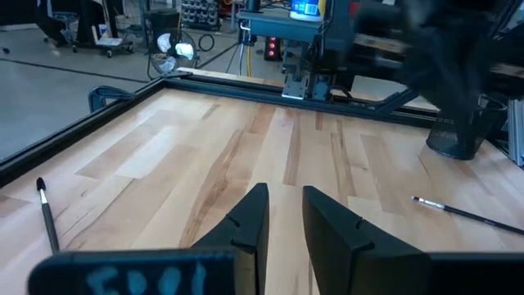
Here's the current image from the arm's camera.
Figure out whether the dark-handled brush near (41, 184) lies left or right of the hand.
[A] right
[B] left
B
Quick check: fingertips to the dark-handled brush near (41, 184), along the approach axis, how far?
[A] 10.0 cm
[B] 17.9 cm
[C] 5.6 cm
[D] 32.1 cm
B
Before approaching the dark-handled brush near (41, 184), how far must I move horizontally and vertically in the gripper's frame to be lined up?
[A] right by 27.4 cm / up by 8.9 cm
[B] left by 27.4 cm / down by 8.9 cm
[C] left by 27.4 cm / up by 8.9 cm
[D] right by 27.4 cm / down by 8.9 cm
B
